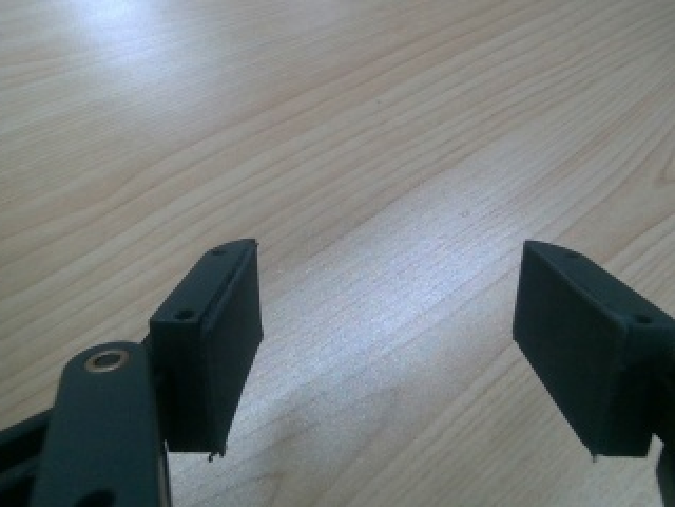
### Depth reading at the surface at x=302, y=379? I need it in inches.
5.4 inches

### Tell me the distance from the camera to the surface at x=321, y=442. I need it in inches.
5.0 inches

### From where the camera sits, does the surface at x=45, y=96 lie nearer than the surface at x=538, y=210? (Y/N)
N

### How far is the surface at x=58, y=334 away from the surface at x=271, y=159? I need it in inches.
3.8 inches

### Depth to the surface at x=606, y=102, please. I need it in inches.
8.1 inches

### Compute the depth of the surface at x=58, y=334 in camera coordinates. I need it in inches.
5.7 inches

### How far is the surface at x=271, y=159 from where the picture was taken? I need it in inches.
7.3 inches

